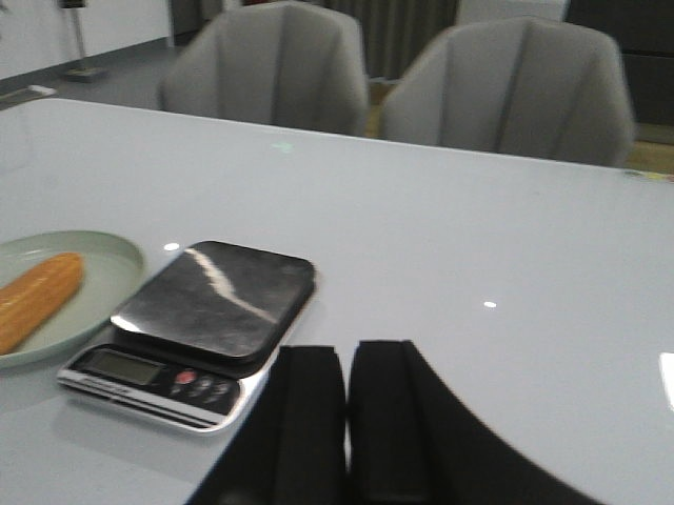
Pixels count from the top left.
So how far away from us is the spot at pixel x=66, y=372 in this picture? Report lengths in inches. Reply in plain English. From where the picture was taken, the spot at pixel x=66, y=372 is about 15.5 inches away.
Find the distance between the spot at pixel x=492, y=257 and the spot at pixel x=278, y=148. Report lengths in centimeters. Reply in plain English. A string stretched from the spot at pixel x=492, y=257 to the spot at pixel x=278, y=148 would measure 42.9 centimeters.
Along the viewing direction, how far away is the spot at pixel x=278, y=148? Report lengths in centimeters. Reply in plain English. From the viewpoint of this photo, the spot at pixel x=278, y=148 is 86.8 centimeters away.
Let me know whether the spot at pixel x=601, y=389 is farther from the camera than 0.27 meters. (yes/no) yes
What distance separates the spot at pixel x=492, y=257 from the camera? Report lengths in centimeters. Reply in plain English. Relative to the camera, the spot at pixel x=492, y=257 sits at a depth of 58.4 centimeters.
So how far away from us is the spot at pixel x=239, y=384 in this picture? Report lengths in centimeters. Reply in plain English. From the viewpoint of this photo, the spot at pixel x=239, y=384 is 38.6 centimeters away.
